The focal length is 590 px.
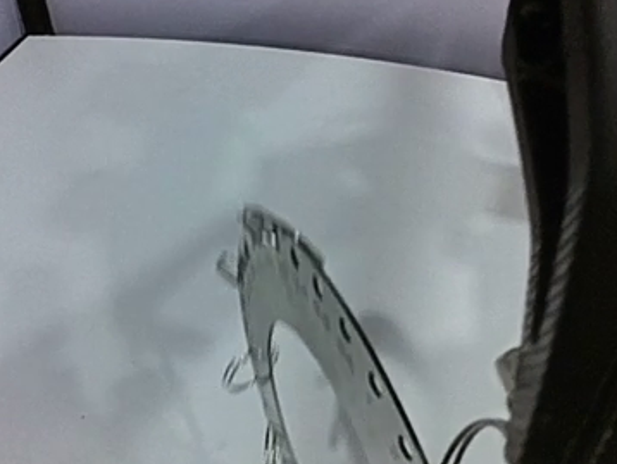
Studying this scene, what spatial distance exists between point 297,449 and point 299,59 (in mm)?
437

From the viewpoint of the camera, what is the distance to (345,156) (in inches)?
20.48

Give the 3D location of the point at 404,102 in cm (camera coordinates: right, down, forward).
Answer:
(9.6, -13.0, 57.9)

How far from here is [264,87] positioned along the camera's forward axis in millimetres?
597

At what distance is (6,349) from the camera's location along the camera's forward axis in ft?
1.25

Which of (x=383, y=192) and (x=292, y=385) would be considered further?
(x=383, y=192)

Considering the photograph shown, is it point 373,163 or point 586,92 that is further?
point 373,163

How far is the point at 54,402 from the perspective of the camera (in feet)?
1.17

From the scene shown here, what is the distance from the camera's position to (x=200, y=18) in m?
0.71

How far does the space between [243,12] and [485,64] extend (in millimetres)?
295

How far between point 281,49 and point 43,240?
39.5 cm

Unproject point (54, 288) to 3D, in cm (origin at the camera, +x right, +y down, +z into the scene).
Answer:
(-19.3, 4.2, 41.9)

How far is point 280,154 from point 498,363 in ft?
0.86

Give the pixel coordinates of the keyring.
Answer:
[350, 361]

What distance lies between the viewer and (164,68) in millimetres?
629

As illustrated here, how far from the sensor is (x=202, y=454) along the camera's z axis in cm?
33.6

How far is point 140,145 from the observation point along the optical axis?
21.03 inches
